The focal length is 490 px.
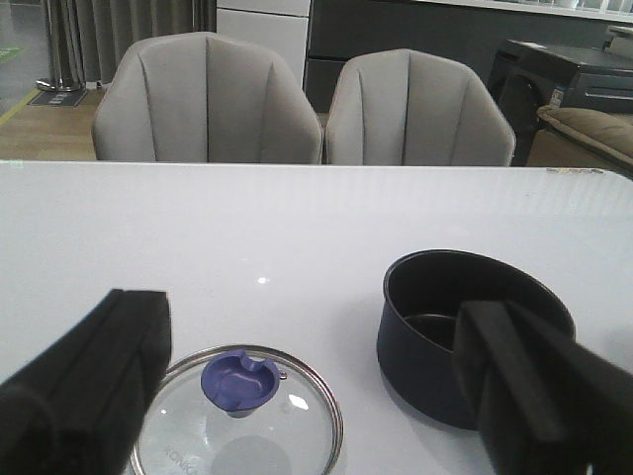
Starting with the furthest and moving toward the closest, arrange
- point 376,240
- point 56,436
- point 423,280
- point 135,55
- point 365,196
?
point 135,55 → point 365,196 → point 376,240 → point 423,280 → point 56,436

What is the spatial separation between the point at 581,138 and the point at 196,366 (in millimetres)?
1633

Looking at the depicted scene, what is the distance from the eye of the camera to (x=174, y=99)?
104.4 centimetres

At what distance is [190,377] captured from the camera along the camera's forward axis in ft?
1.469

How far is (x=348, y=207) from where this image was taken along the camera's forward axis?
786 millimetres

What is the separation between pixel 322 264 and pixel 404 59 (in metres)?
0.762

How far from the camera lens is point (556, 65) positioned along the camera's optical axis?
1.898 metres

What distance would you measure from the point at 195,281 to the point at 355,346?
0.206 meters

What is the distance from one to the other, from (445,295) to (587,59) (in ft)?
5.790

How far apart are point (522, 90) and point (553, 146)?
14.64 inches

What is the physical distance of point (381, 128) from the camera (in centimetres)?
119.6

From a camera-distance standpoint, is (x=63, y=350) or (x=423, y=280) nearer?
(x=63, y=350)

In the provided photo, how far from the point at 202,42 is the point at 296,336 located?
2.596ft

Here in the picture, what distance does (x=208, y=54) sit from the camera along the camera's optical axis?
3.527ft

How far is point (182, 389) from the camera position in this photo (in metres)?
0.436

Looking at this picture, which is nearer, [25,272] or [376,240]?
[25,272]

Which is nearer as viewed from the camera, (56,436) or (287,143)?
(56,436)

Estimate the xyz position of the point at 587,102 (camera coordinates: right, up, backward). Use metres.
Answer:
(1.021, 0.434, -1.856)

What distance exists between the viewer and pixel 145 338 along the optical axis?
0.092 metres

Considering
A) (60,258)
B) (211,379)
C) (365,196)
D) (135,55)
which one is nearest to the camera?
(211,379)

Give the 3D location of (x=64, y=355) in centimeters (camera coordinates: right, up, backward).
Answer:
(-4.3, -2.4, -8.4)

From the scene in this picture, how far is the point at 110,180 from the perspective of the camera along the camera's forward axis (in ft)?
2.542

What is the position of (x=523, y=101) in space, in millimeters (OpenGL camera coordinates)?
(846, 476, -2013)
